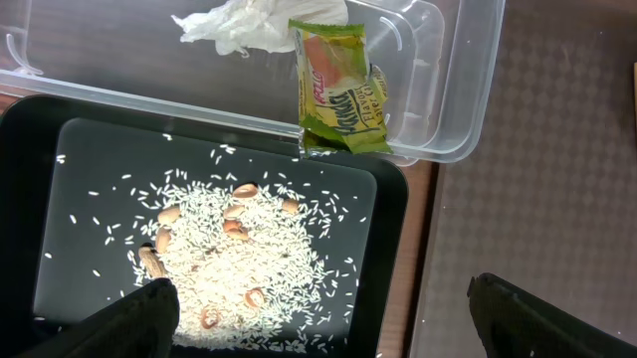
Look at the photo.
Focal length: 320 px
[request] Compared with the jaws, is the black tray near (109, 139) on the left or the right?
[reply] left
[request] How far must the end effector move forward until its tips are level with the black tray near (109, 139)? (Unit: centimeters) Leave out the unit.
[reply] 15.6
